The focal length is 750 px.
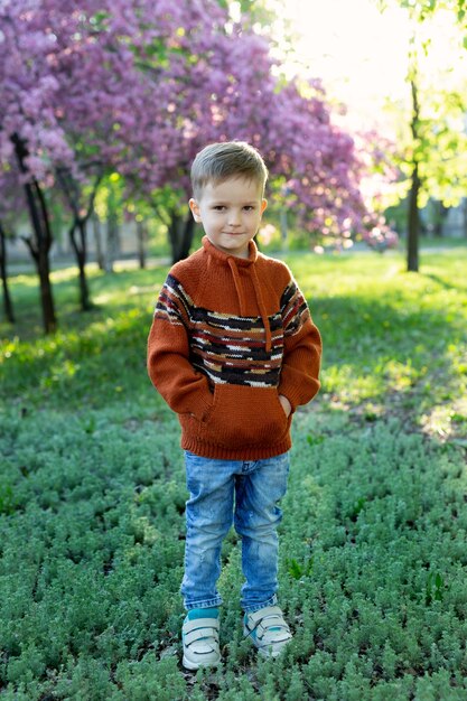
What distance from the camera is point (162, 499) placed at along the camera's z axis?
15.2ft

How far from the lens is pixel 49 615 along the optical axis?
3.40 m

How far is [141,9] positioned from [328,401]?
25.6 feet

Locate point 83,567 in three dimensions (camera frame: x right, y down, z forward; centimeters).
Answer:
(-77, 111, 386)

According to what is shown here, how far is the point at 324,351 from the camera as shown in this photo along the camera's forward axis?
31.3 ft

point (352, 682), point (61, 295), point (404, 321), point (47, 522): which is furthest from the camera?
point (61, 295)

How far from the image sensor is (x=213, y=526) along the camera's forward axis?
118 inches

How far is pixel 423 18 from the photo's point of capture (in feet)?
14.3

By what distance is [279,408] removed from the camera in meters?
2.91

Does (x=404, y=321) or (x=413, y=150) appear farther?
(x=413, y=150)

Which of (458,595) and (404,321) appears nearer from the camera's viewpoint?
(458,595)

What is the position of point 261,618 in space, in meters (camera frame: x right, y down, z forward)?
(0.12, 1.12, 3.16)

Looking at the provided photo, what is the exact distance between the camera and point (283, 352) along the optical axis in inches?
121

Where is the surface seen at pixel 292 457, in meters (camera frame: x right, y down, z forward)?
(0.42, 0.77, 5.40)

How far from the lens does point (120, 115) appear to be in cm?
1196

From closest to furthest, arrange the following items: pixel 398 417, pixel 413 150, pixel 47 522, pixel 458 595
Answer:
pixel 458 595, pixel 47 522, pixel 398 417, pixel 413 150

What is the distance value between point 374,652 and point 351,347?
264 inches

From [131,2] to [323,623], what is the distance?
10668 mm

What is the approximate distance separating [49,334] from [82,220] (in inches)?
238

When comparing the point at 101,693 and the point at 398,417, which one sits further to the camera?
the point at 398,417

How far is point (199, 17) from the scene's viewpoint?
11781mm

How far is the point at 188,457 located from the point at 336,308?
10261 millimetres

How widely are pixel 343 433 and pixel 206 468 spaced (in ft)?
11.0
